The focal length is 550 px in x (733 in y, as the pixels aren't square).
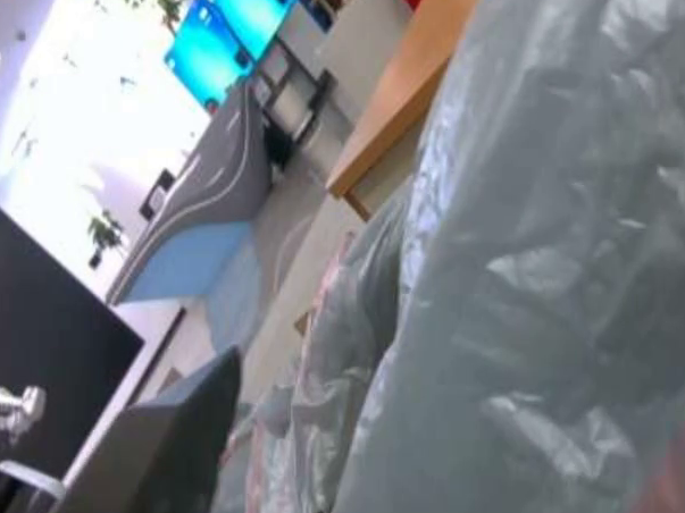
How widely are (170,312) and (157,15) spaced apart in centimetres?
215.9

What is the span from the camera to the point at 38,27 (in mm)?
5100

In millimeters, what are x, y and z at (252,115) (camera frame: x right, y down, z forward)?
(-860, -1026, 5587)

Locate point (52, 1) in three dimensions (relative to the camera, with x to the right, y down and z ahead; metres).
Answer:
(-2.473, -1.635, 5.100)

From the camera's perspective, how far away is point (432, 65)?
42.4cm

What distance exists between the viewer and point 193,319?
220.12 inches

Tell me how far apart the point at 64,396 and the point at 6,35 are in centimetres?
229.1

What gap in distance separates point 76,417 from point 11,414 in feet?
8.65

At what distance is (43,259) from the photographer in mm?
5297

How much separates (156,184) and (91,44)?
1113 millimetres

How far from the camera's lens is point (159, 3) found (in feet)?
18.40

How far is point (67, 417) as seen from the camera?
5014 millimetres

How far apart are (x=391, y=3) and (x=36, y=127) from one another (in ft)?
16.92

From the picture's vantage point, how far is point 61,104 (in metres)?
5.44

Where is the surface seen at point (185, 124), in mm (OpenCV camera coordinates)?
(-1529, -970, 5702)

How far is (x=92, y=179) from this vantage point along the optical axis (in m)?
5.46

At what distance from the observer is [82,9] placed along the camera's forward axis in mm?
5483
